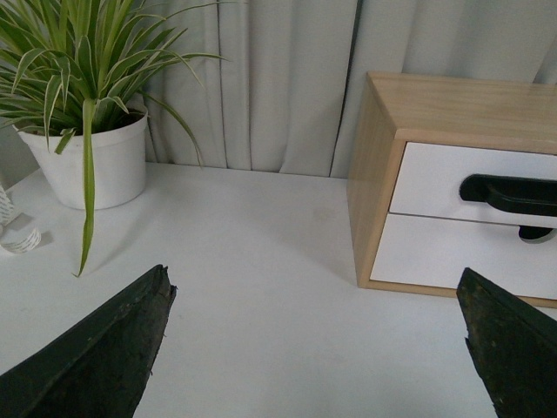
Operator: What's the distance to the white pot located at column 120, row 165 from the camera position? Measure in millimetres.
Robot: 527 millimetres
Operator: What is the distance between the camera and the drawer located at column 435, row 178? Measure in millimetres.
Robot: 341 millimetres
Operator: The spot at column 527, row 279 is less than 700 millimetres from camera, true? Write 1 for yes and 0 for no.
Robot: 1
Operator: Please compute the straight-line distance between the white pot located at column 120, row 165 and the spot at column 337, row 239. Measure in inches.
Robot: 13.7 inches
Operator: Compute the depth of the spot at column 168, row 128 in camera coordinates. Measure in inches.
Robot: 25.3 inches
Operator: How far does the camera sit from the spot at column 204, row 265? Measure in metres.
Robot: 0.461 metres
